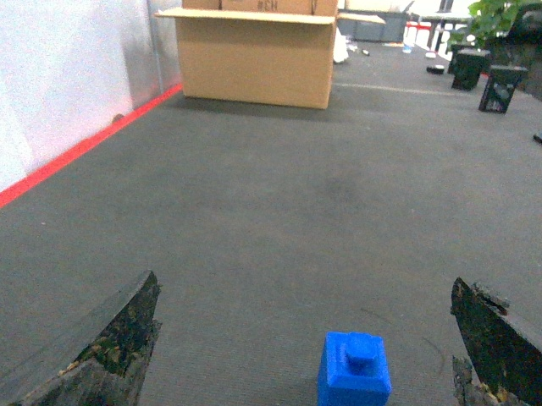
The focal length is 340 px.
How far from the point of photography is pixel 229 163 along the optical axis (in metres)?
0.70

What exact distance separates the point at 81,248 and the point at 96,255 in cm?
3.1

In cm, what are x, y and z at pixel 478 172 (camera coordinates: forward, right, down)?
(71.3, 41.8, -8.3)

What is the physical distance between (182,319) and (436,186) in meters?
0.52

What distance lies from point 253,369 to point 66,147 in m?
0.66

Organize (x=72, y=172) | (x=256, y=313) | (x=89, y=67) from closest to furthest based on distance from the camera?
(x=256, y=313) → (x=72, y=172) → (x=89, y=67)

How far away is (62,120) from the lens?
2.341 feet

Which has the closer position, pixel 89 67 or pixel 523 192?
pixel 523 192

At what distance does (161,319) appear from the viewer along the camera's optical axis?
14.41 inches

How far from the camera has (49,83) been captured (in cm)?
67.0

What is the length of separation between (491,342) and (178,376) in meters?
0.30

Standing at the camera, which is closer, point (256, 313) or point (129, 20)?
point (256, 313)

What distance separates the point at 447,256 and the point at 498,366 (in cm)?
43.0

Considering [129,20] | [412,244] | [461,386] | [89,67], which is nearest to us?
[461,386]

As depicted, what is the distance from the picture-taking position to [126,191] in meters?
0.59

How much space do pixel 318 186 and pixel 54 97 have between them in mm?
558

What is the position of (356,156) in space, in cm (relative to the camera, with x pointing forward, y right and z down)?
(75.4, 17.2, -12.3)

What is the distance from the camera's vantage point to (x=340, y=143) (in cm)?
81.5

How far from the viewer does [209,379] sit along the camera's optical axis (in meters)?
0.31

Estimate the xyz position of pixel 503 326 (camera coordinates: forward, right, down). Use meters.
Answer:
(0.080, 0.053, 0.027)

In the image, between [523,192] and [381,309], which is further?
[523,192]

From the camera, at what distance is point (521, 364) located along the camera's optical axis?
7.4 cm

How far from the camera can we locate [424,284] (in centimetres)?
42.3
